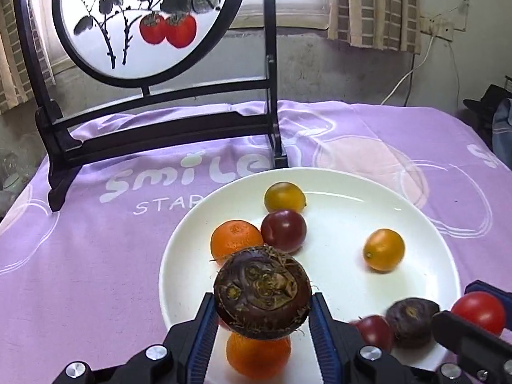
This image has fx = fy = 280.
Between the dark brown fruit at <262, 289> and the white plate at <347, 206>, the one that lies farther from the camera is the white plate.
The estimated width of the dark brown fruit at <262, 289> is 3.9 cm.
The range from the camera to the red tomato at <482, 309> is 9.2 cm.
